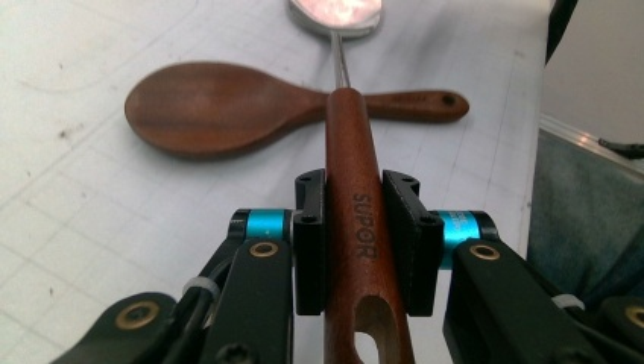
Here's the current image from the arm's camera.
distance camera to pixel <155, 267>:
153 millimetres.
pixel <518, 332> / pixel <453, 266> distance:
24 millimetres.
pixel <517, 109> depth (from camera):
248 millimetres.
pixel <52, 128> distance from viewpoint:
184 millimetres.
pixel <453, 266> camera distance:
75 millimetres.
